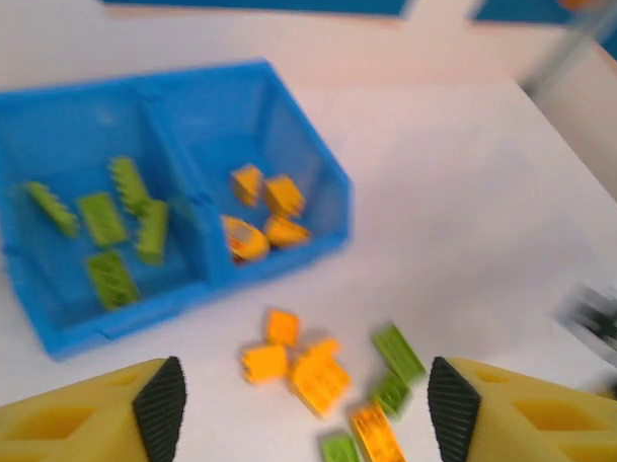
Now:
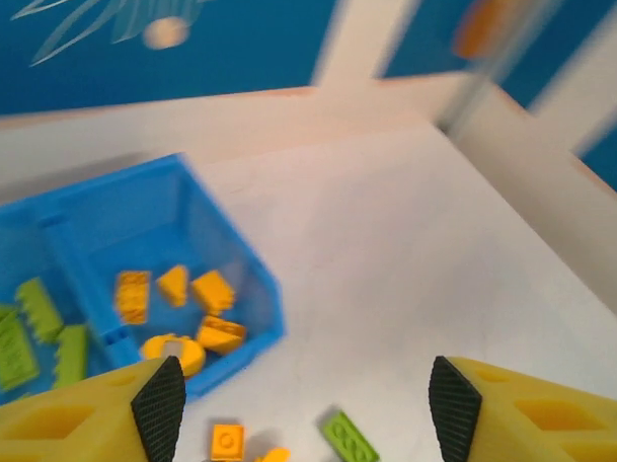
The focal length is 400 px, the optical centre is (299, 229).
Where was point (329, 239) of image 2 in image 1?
[398, 173]
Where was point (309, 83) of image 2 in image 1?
[399, 13]
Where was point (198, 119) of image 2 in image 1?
[286, 35]
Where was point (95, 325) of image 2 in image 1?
[183, 187]
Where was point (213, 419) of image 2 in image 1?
[270, 306]
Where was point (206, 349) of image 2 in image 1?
[271, 243]
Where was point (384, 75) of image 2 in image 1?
[477, 16]
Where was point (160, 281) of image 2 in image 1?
[236, 174]
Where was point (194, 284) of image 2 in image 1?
[266, 183]
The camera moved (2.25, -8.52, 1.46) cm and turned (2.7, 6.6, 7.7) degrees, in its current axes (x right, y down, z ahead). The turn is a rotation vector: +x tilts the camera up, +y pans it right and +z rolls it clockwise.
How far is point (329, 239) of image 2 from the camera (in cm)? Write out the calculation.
Same point in image 1: (398, 173)
Lens distortion: small
Corrected for the turn = (398, 173) rotated by (-2.7, -6.6, -7.7) degrees = (343, 184)
Shift in y = 184 - 239 = -55 px
Pixels from centre = 184 - 229 = -45 px
Depth = (focal length × move down - pixels from centre × move ahead) / shift = (400 × (-8.52) - (-45) × 1.46) / (-55) = (-3408 - (-65.7)) / (-55) = -3342.3 / (-55) = 60.8 cm
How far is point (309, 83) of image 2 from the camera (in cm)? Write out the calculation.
Same point in image 1: (399, 13)
Lens distortion: small
Corrected for the turn = (399, 13) rotated by (-2.7, -6.6, -7.7) degrees = (322, 32)
Shift in y = 32 - 83 = -51 px
Pixels from centre = 32 - 229 = -197 px
Depth = (focal length × move down - pixels from centre × move ahead) / shift = (400 × (-8.52) - (-197) × 1.46) / (-51) = (-3408 - (-287.62)) / (-51) = -3120.38 / (-51) = 61.2 cm
